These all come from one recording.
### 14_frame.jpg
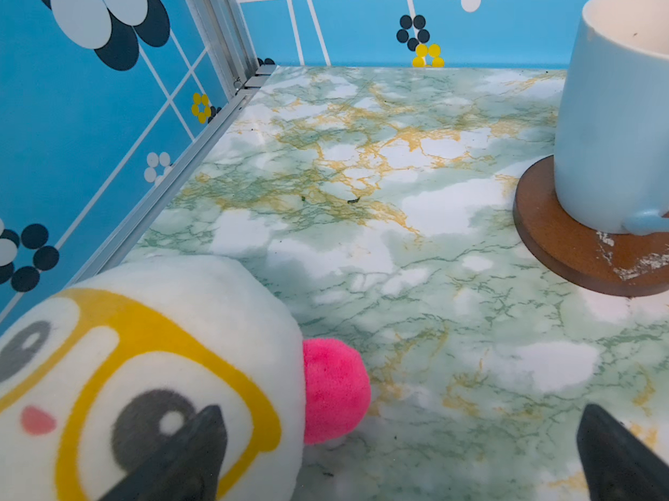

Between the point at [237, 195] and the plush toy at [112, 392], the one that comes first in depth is the plush toy at [112, 392].
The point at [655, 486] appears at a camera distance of 6.3cm.
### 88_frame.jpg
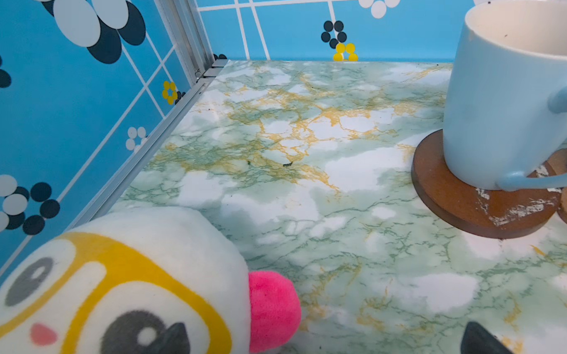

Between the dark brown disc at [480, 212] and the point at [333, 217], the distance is 11.2cm.
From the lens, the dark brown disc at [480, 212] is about 19.2cm away.
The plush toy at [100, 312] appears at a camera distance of 11.4cm.
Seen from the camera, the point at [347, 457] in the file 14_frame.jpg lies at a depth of 17.6cm.
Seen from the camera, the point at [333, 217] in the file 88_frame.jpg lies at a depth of 22.8cm.
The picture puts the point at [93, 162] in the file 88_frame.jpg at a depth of 33.4cm.
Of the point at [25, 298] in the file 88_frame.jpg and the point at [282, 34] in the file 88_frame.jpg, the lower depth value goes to the point at [25, 298] in the file 88_frame.jpg.
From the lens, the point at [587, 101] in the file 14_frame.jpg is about 15.4cm away.
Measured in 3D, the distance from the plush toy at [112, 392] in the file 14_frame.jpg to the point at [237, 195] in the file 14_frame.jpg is 20.1cm.
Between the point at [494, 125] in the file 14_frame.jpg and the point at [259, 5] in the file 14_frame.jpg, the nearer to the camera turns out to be the point at [494, 125] in the file 14_frame.jpg.
